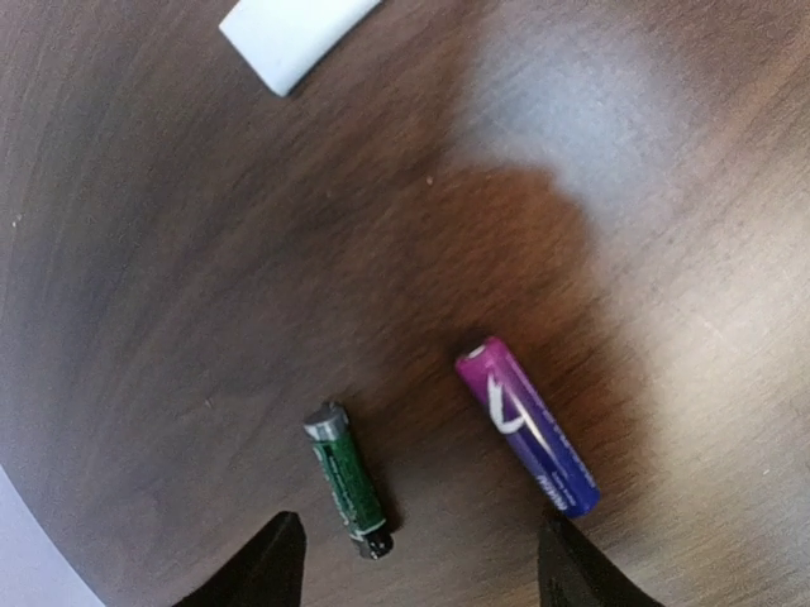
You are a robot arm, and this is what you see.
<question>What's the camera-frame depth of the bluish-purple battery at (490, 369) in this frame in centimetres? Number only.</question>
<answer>7.8</answer>
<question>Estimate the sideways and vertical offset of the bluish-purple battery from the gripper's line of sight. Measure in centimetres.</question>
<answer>right 1.3, up 4.5</answer>
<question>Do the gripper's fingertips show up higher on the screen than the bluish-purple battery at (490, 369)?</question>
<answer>no</answer>
